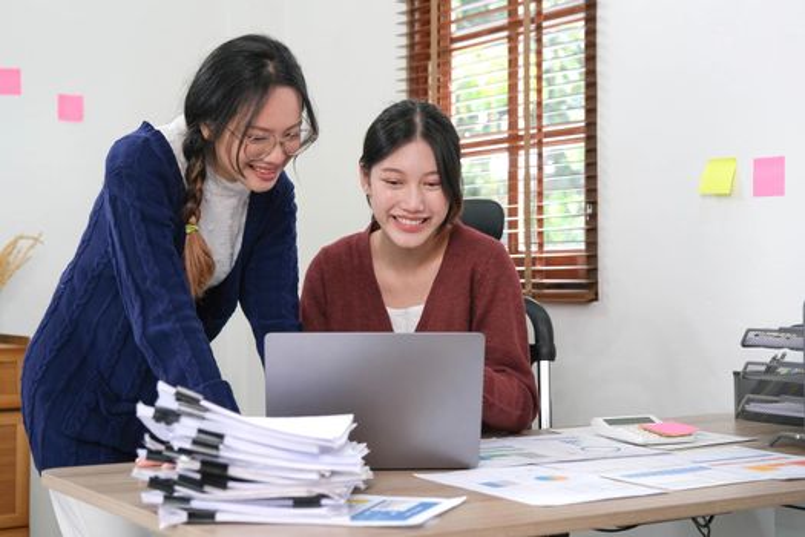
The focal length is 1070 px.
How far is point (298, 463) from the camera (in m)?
1.19
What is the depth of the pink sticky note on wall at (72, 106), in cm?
377.3
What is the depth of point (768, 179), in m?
2.46
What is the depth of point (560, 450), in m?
1.76
